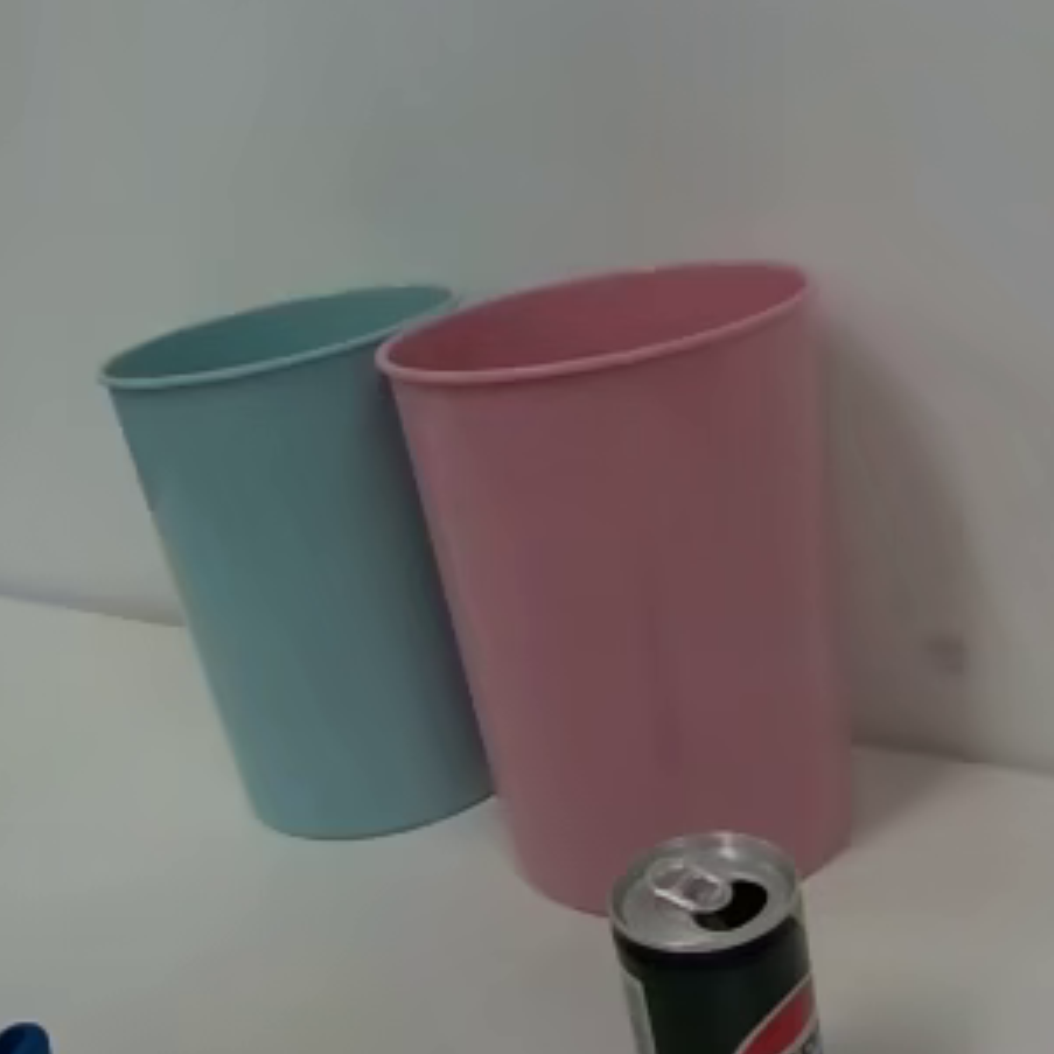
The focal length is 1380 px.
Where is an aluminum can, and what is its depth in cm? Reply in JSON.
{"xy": [730, 1034], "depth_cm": 36.1}
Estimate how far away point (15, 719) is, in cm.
84.0
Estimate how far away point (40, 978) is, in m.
0.58
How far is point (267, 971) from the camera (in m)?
0.55
